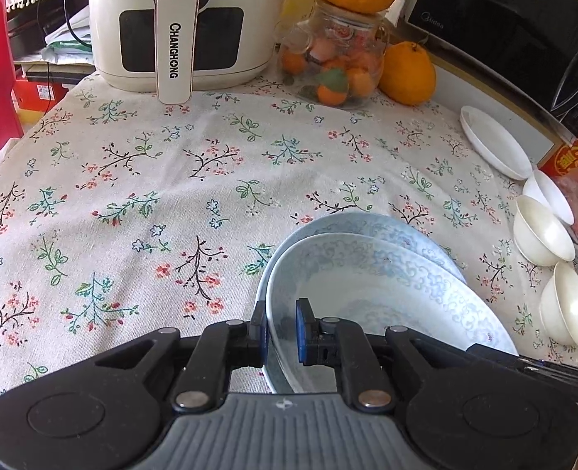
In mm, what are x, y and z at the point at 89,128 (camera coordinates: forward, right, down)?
(258, -205, -110)

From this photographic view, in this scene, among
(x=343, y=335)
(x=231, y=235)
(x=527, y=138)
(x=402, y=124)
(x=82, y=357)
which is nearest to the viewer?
(x=343, y=335)

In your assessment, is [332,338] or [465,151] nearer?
[332,338]

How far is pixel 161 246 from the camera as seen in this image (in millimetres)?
214

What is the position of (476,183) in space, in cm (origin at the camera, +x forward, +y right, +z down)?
(37.5, 26.5, -7.3)

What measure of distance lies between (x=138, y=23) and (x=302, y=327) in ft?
1.022

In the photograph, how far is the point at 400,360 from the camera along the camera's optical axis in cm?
8.1

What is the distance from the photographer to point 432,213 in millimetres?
303

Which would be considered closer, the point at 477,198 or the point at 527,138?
the point at 477,198

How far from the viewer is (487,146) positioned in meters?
0.455

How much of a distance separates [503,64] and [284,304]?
536 mm

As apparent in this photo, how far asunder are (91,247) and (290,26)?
1.007 feet

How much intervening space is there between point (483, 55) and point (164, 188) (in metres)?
0.513

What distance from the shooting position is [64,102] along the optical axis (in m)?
0.269

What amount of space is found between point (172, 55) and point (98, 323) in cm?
22.1

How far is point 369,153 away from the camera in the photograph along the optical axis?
324mm

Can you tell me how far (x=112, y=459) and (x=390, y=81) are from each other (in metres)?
0.487

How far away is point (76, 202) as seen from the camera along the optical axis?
213 mm

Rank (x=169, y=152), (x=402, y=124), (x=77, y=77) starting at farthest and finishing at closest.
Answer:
(x=77, y=77), (x=402, y=124), (x=169, y=152)

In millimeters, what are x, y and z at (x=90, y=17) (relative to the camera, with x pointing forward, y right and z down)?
(230, -223, -249)

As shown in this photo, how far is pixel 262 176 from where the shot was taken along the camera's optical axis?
266 millimetres

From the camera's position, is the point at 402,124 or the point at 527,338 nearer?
the point at 527,338

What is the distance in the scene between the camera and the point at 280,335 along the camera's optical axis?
13.6cm
